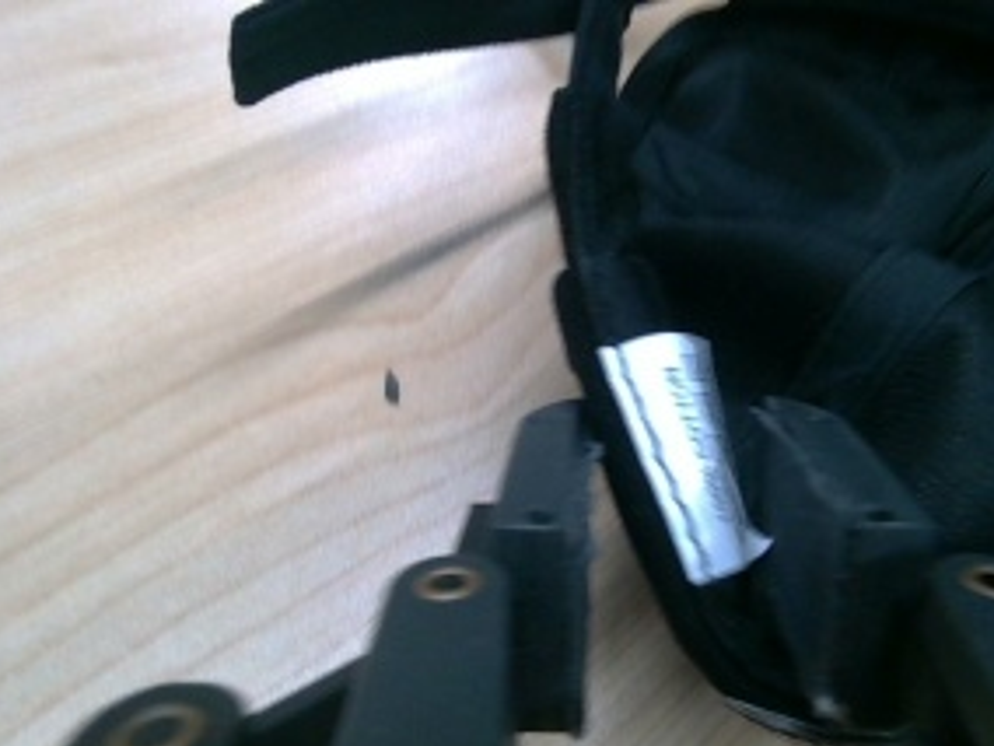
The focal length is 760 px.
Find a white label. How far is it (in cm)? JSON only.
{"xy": [684, 464], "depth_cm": 9.3}
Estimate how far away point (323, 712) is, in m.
0.067
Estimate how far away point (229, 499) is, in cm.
13.4
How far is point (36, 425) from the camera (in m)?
0.136
